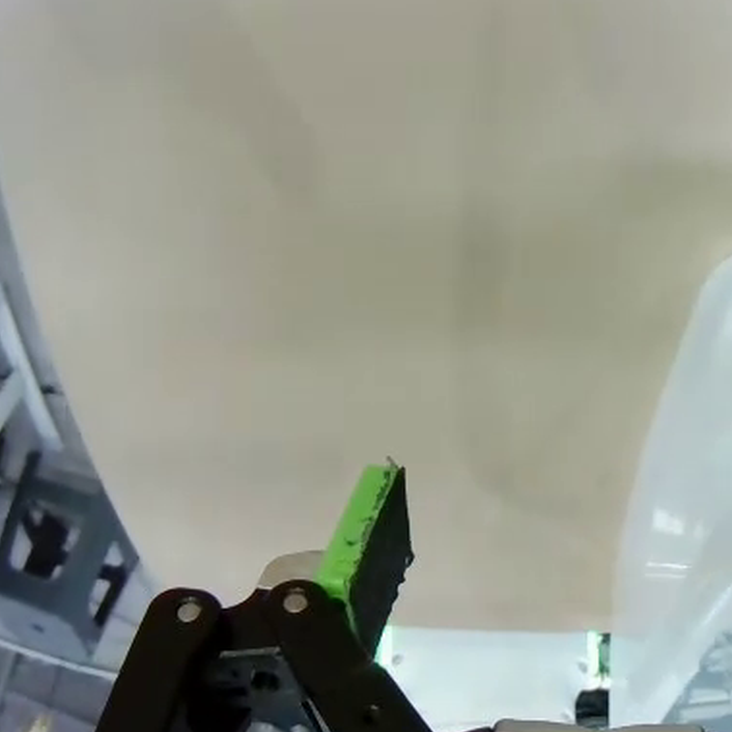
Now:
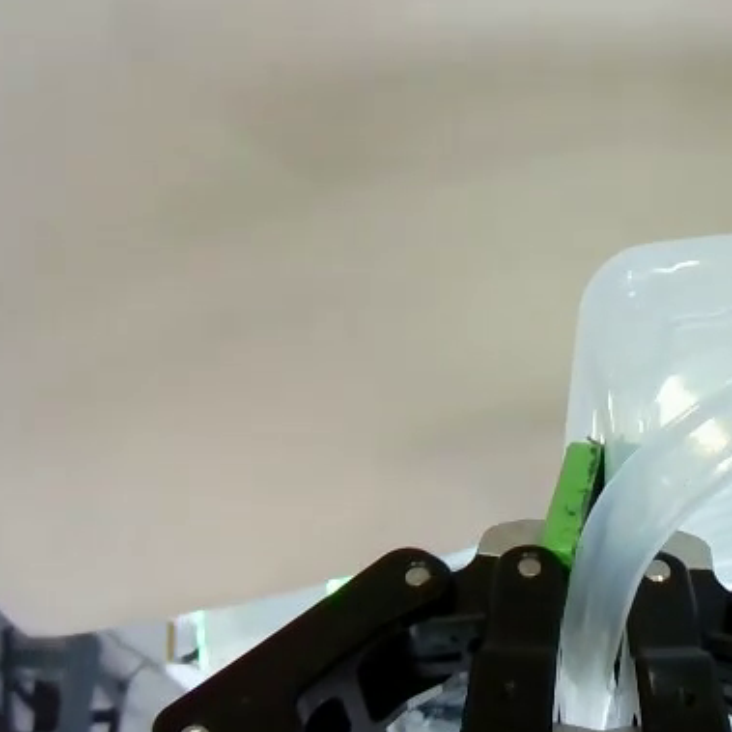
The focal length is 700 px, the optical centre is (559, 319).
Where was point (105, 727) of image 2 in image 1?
[106, 584]
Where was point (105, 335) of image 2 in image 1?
[703, 187]
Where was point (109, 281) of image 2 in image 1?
out of view
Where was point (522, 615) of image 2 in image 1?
on the gripper
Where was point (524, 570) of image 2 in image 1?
on the gripper
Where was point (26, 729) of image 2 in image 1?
[19, 562]
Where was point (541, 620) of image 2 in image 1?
on the gripper
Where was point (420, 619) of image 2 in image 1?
on the gripper
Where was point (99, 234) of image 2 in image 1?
out of view
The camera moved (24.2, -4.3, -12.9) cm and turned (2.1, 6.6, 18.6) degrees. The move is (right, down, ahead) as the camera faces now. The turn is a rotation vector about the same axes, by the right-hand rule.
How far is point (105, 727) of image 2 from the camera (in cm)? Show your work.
Match in image 1: (106, 584)
Lens distortion: too large to triangulate
Depth by eye ≈ 149.9 cm
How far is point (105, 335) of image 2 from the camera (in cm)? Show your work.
Match in image 1: (703, 187)
Lens distortion: too large to triangulate
Depth by eye ≈ 31.1 cm
